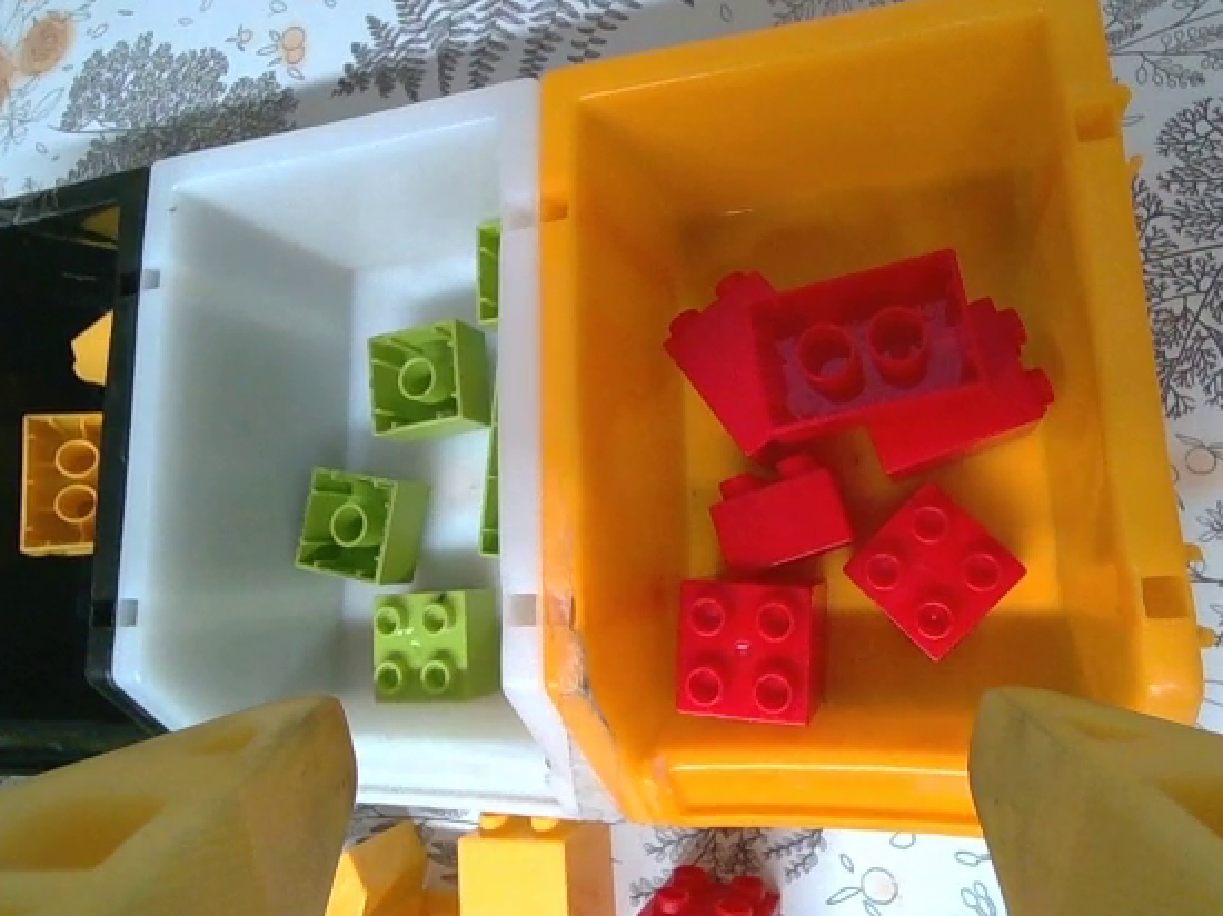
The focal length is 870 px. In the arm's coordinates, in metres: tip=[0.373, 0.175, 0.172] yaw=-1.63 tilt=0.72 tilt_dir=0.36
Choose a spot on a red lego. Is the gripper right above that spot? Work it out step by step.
Red lego: at (935, 568)
Going straight down, the gripper lands at: (847, 641)
Offset right in the image ~ 0.025 m
Offset up in the image ~ 0.019 m
Image right, in the arm's axes = (cos(yaw), sin(yaw)) = (cos(-1.63), sin(-1.63)) = (-0.059, -0.998)
Image up, in the arm's axes = (-sin(yaw), cos(yaw)) = (0.998, -0.059)
Move = offset right * image right + offset up * image up = 0.025 * (-0.059, -0.998) + 0.019 * (0.998, -0.059) = (0.017, -0.026) m
Goal = tip + move = (0.373, 0.175) + (0.017, -0.026) = (0.390, 0.149) m
Distance to move = sqrt(0.017**2 + (-0.026)**2) = 0.031 m
Lined up (within 0.02 m)? 0.031 >= 0.02, so no
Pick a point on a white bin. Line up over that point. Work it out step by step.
White bin: at (296, 245)
Going straight down, the gripper lands at: (847, 641)
Offset right in the image ~ -0.155 m
Offset up in the image ~ 0.122 m
Image right, in the arm's axes = (cos(yaw), sin(yaw)) = (cos(-1.63), sin(-1.63)) = (-0.059, -0.998)
Image up, in the arm's axes = (-sin(yaw), cos(yaw)) = (0.998, -0.059)
Move = offset right * image right + offset up * image up = -0.155 * (-0.059, -0.998) + 0.122 * (0.998, -0.059) = (0.131, 0.147) m
Goal = tip + move = (0.373, 0.175) + (0.131, 0.147) = (0.504, 0.322) m
Distance to move = sqrt(0.131**2 + 0.147**2) = 0.197 m
Already lined up (within 0.02 m)? 0.197 >= 0.02, so no
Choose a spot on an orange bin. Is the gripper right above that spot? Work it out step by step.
Orange bin: at (826, 147)
Going straight down, the gripper lands at: (847, 641)
Offset right in the image ~ 0.008 m, ignoring height (the point only appears left of the landing spot because of the viewpoint)
Offset up in the image ~ 0.124 m
Image right, in the arm's axes = (cos(yaw), sin(yaw)) = (cos(-1.63), sin(-1.63)) = (-0.059, -0.998)
Image up, in the arm's axes = (-sin(yaw), cos(yaw)) = (0.998, -0.059)
Move = offset right * image right + offset up * image up = 0.008 * (-0.059, -0.998) + 0.124 * (0.998, -0.059) = (0.123, -0.015) m
Goal = tip + move = (0.373, 0.175) + (0.123, -0.015) = (0.496, 0.160) m
Distance to move = sqrt(0.123**2 + (-0.015)**2) = 0.124 m
Lined up (within 0.02 m)? 0.124 >= 0.02, so no
